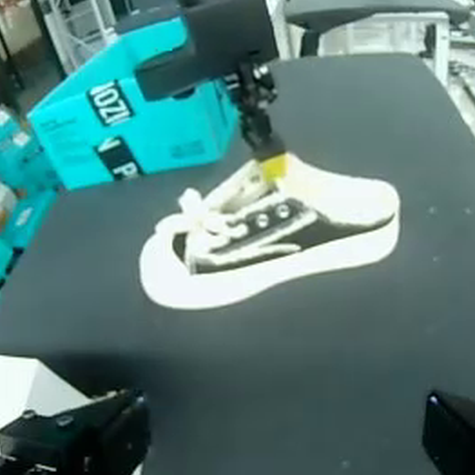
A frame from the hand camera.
(1) Tell me the width of the shoe in the real world. In centimeters, please. Format: JSON
Solution: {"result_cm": 12}
(2) From where this photo was taken, how far away is the shoe, in centimeters? Format: JSON
Solution: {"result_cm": 32}
(3) how long is the shoe actually, not in the image
In centimeters, please. Format: JSON
Solution: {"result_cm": 26}
